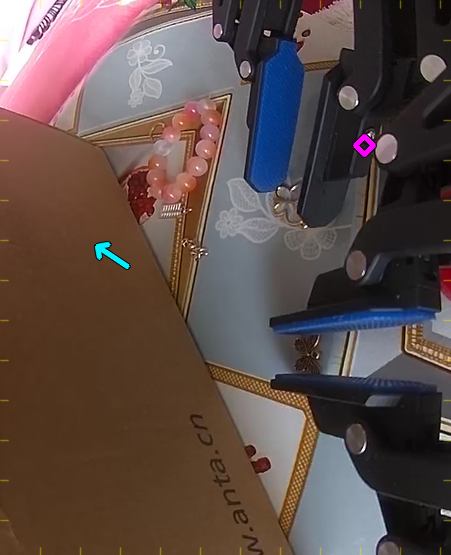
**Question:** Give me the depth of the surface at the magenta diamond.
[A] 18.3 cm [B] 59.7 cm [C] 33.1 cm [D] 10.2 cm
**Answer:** [D]

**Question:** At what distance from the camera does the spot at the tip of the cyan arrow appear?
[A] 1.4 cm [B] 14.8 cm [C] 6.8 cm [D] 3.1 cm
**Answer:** [B]

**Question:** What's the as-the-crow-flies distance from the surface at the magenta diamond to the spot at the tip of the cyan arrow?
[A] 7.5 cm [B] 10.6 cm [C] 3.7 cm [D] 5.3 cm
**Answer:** [B]

